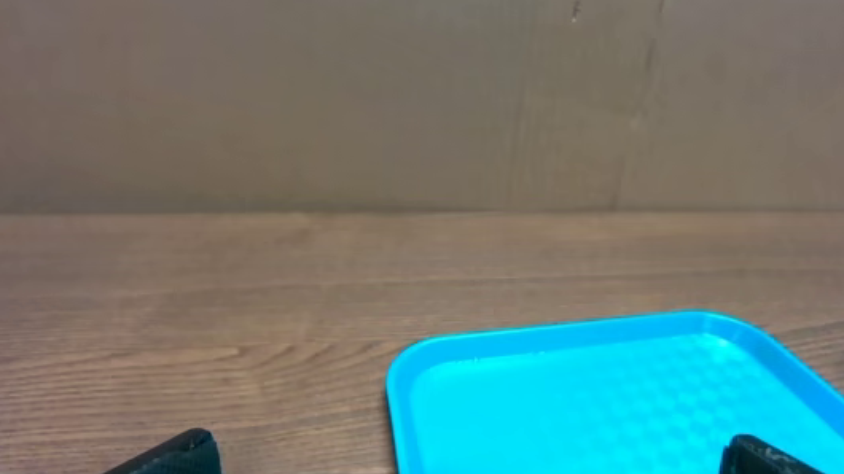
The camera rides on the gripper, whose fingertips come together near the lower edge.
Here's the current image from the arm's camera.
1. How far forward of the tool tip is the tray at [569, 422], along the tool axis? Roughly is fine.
7 in.
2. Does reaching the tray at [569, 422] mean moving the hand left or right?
That's right.
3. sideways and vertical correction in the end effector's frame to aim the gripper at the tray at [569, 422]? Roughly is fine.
Go 3 in to the right and 6 in down.
